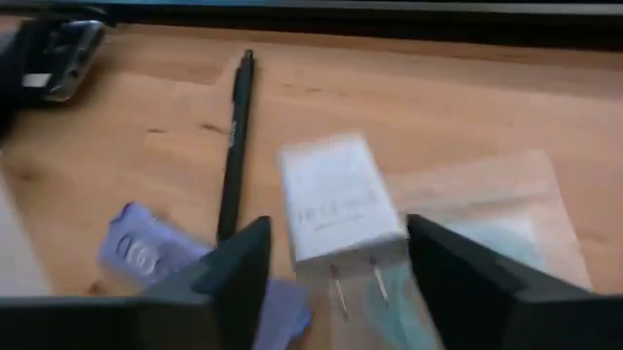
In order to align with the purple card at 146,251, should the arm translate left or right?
That's left.
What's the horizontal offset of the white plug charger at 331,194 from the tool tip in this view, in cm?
Something like 0.4 cm left.
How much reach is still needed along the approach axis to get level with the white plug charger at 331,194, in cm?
That'd be 0.6 cm.
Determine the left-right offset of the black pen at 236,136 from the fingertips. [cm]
My estimate is 5.7 cm left.
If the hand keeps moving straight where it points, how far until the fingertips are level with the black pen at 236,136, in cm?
Looks like 9.6 cm.
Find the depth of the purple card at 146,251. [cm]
Depth: 17.4 cm.
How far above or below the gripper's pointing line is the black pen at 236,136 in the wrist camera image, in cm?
You need 1.0 cm up.
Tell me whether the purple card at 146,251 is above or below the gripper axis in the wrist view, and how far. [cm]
Estimate: 4.5 cm down.
